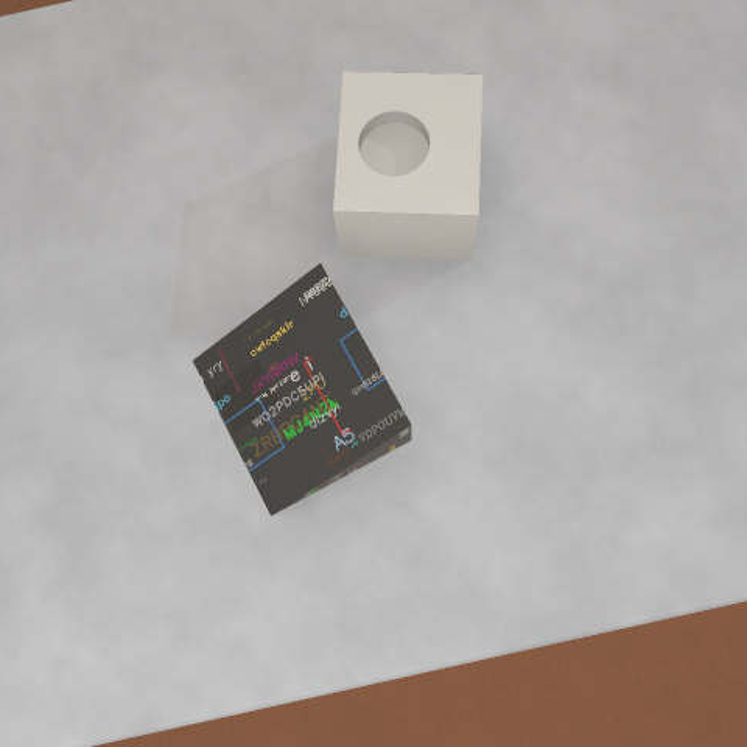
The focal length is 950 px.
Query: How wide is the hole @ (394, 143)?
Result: 43 millimetres
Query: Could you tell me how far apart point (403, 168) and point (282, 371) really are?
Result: 143 millimetres
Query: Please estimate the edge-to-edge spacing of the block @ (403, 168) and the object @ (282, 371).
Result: 25 millimetres
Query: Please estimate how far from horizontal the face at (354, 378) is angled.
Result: 27 degrees
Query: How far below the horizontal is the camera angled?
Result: 76 degrees
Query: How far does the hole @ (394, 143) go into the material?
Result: 14 millimetres
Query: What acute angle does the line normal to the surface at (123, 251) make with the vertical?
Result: 0 degrees
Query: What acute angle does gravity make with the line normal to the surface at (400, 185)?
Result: 0 degrees
